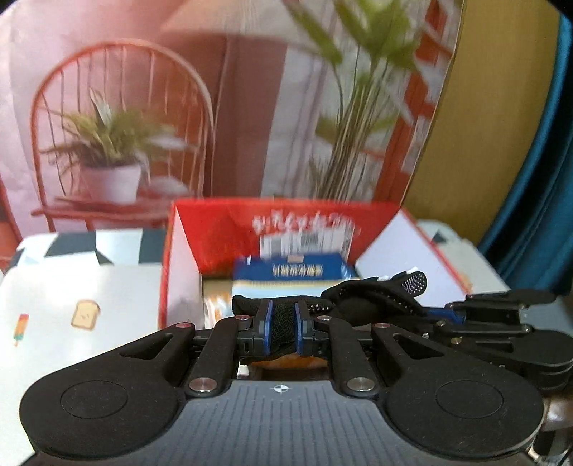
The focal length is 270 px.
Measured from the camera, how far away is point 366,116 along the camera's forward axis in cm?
53.6

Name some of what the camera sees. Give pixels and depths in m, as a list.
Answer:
- open red box [279,229]: 0.340 m
- counter [72,298]: 0.281 m
- blue carton [294,272]: 0.299 m

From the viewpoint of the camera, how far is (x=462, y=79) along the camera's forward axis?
46.5 cm

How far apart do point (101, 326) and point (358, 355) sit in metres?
0.33

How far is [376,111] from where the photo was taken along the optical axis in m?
0.53

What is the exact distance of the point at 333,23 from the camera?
38.3cm

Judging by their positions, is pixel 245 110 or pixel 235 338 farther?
pixel 245 110

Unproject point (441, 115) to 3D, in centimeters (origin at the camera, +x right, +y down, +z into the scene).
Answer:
(41.7, -32.1, 55.1)

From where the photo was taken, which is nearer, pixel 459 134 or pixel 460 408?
pixel 460 408

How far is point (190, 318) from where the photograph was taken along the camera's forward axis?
23.8cm

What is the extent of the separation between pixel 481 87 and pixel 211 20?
2.116ft

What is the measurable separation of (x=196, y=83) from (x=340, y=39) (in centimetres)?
29.6

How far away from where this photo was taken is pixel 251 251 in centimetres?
35.2

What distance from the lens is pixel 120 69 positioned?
0.36 meters

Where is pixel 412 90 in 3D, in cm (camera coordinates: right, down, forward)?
(30.8, -35.0, 50.0)

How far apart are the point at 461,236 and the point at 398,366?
830 millimetres

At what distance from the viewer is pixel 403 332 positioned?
0.276 ft

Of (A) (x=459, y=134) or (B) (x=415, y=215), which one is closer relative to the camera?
(A) (x=459, y=134)
